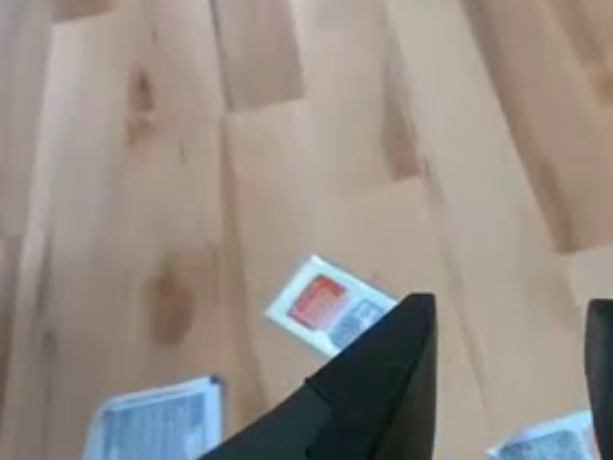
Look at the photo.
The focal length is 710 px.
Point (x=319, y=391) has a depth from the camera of 74 mm.
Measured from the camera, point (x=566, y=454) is 228 mm away.
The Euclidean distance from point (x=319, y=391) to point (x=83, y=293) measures 262 mm.
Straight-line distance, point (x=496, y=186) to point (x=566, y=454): 117 mm.
